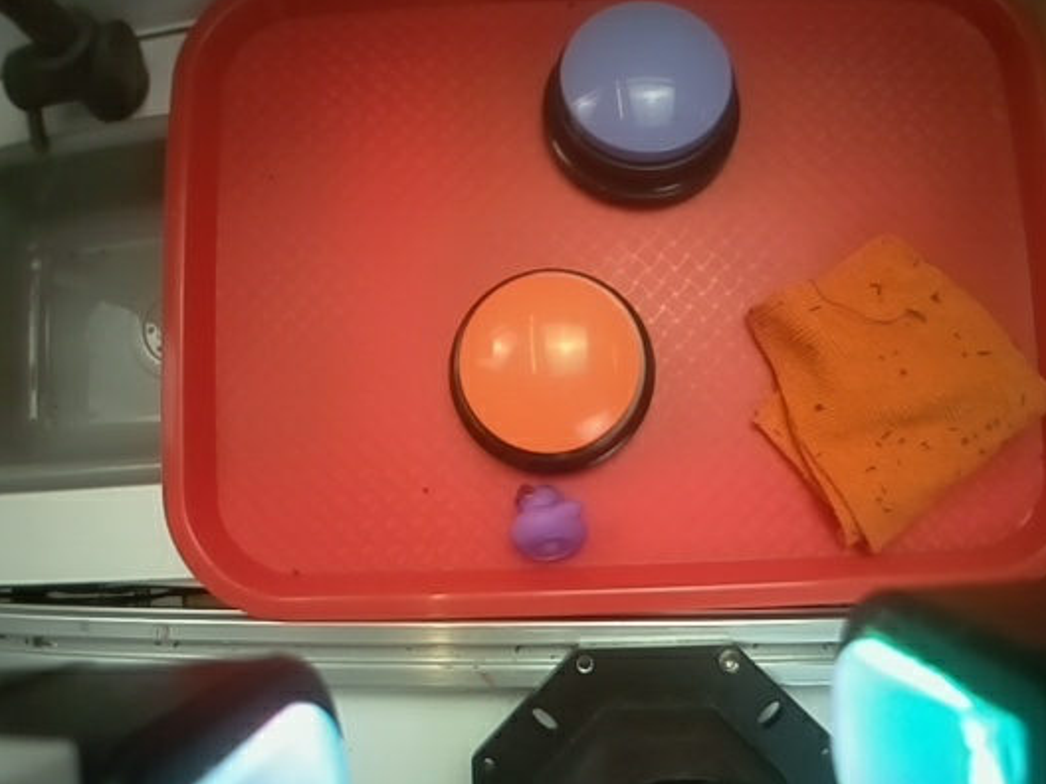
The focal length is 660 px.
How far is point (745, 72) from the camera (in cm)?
29.8
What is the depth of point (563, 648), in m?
0.276
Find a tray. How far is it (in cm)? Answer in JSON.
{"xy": [214, 333], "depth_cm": 28.2}
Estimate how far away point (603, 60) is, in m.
0.262
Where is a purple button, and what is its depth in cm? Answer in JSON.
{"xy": [646, 88], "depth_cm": 26.1}
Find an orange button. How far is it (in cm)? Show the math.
Position in the image: (551, 367)
Edges: (452, 371), (654, 371)
Span in the image = 654 - 452 = 202 px
True span: about 8.0 cm
Distance = focal length * true span / span in the image = 660 * 8.0 / 202 = 26.1 cm
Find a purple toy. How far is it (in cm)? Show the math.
Position in the image: (547, 527)
Edges: (548, 486), (548, 561)
Span in the image = 561 - 486 = 75 px
True span: about 3.1 cm
Distance = focal length * true span / span in the image = 660 * 3.1 / 75 = 27.3 cm
